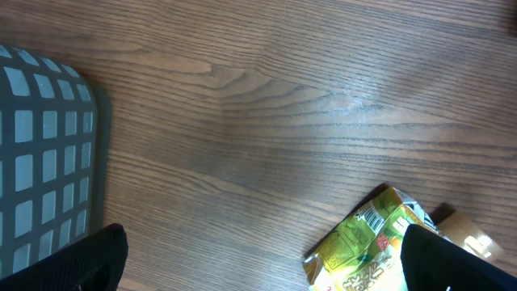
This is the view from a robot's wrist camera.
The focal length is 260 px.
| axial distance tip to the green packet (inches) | 4.3 |
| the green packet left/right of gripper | right |
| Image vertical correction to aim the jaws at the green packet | down |
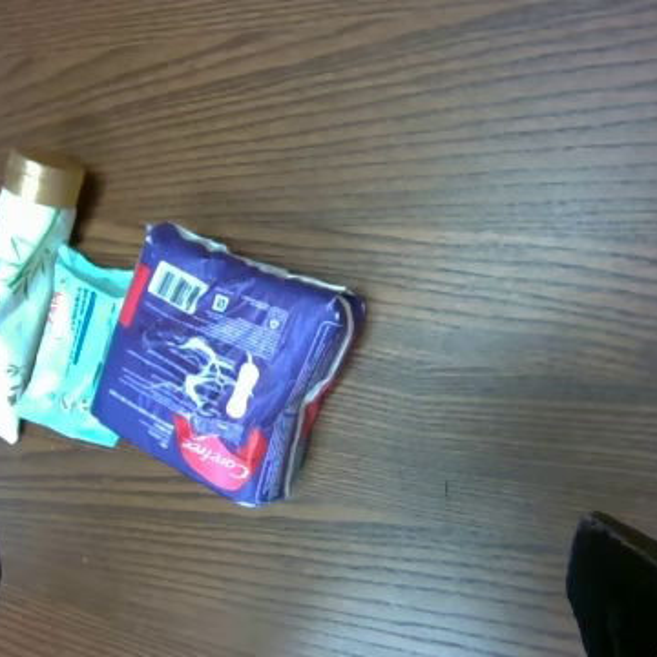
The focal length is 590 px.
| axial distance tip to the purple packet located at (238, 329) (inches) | 8.4 |
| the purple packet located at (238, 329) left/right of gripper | left |
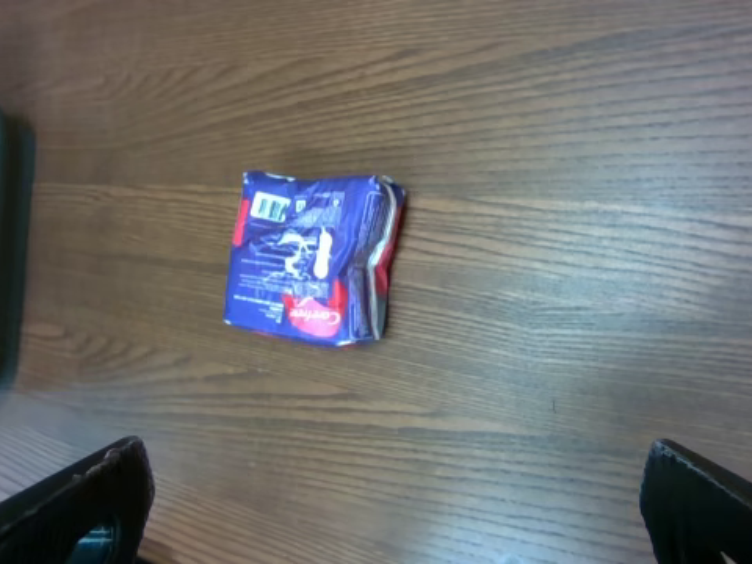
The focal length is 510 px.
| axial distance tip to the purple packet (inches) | 11.0 |
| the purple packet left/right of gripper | left |
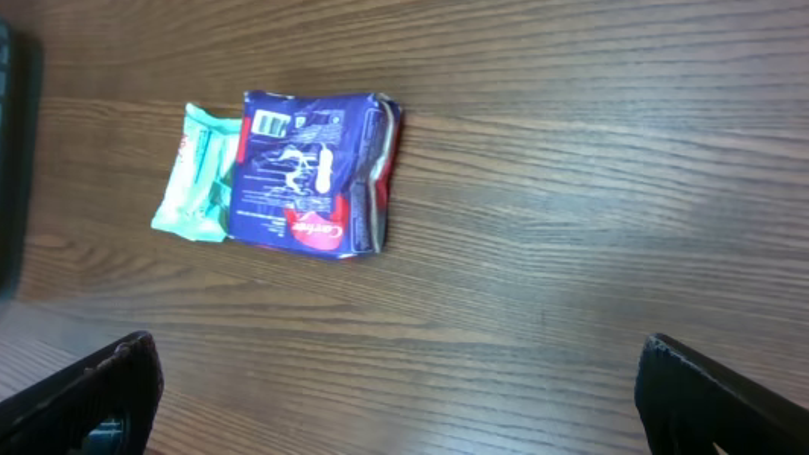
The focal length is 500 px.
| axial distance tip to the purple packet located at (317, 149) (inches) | 10.8 |
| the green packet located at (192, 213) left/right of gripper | left |
